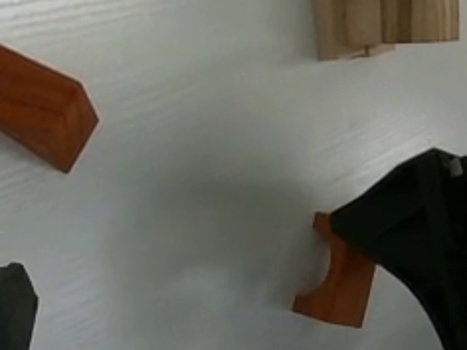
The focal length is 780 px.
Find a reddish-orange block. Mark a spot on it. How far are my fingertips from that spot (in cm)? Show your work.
Where the fingertips would meet: at (249, 283), depth ≈ 14.9 cm
Reddish-orange block: at (36, 105), depth ≈ 31.0 cm
Ahead = object depth - fingertip depth = 31.0 - 14.9 = 16.1 cm
Right of the fingertips ≈ -9.2 cm
Down from the fingertips ≈ -5.1 cm
Straight-line distance = √(ahead² + right² + down²) = √(16.1² + (-9.2)² + (-5.1)²) = 19.2 cm
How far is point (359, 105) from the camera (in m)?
0.47
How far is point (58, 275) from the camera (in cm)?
34.6
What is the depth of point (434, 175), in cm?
35.8
